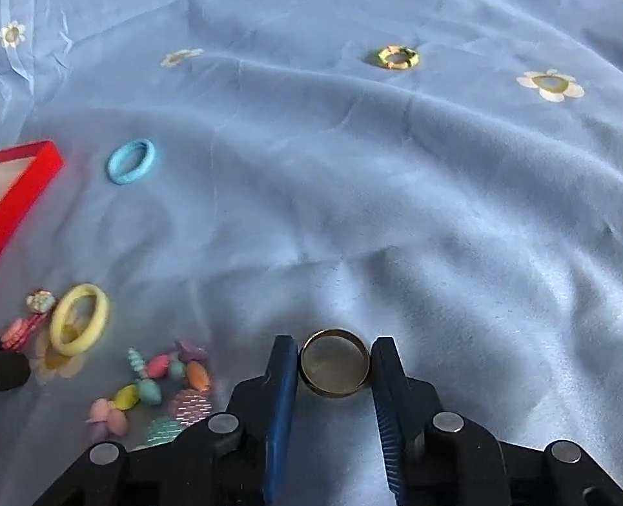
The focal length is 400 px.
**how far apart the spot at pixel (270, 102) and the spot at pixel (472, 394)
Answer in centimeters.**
20.2 centimeters

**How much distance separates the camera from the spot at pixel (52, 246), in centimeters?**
21.7 centimeters

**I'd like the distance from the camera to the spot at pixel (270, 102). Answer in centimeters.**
23.6 centimeters

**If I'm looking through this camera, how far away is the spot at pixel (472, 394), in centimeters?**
10.7 centimeters

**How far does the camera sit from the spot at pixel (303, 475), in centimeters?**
10.2 centimeters

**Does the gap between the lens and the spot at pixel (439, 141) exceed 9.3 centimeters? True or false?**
True

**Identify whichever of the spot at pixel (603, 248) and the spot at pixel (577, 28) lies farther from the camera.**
The spot at pixel (577, 28)

